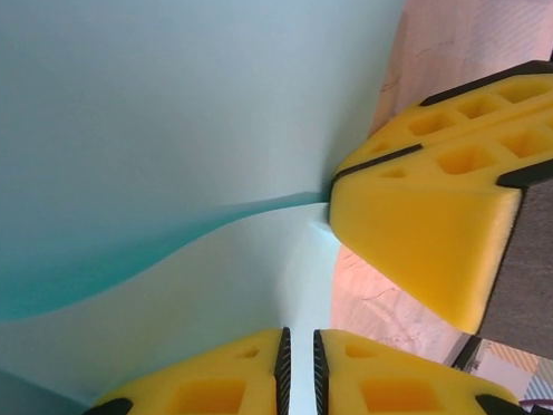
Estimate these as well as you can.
The estimated depth of the sheet near column 171, row 73 from the camera is 58 millimeters.
Going straight from the sheet near column 171, row 73 to the point at column 516, row 103 covers 91 millimeters.
The vector from the point at column 112, row 298 to the point at column 411, row 133 has a length of 76 millimeters.
